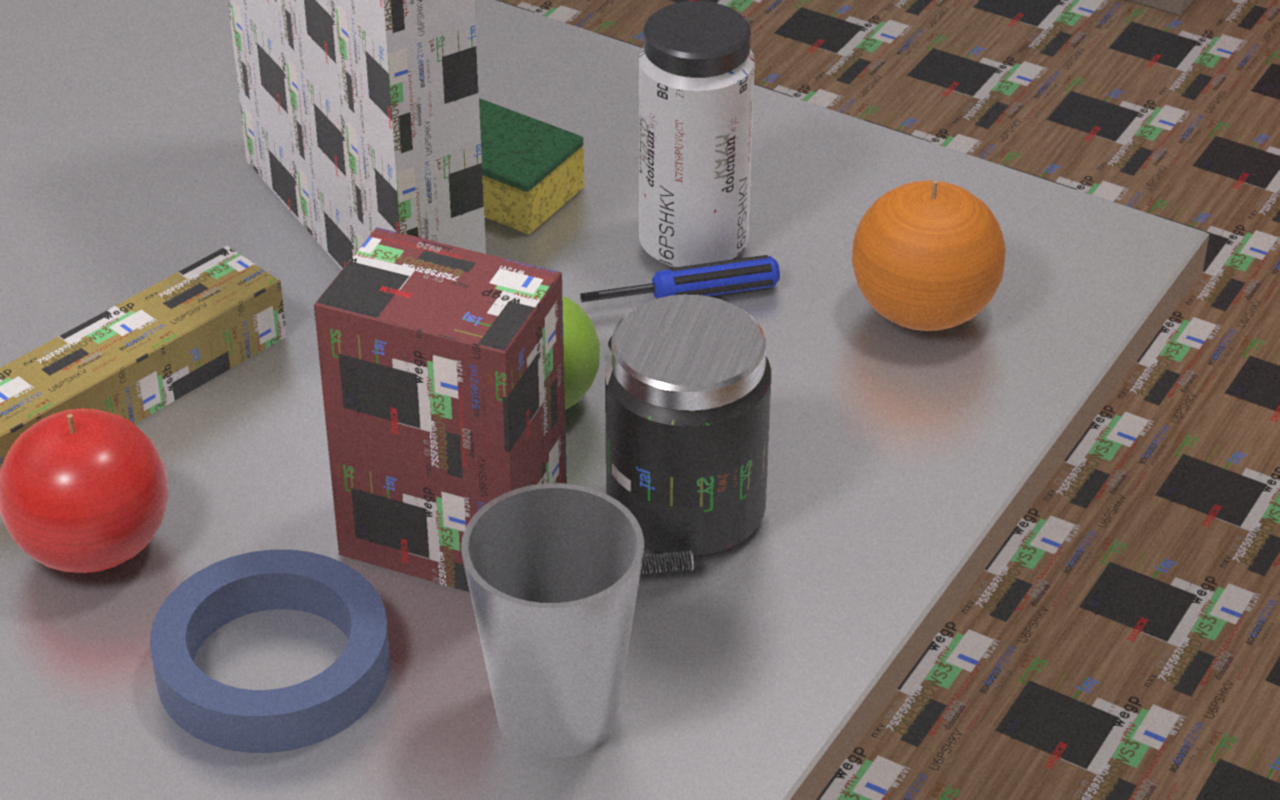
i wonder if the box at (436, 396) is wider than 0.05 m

Yes.

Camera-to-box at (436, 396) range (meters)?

1.18

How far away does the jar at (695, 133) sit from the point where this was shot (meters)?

1.38

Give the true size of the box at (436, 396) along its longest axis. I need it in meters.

0.17

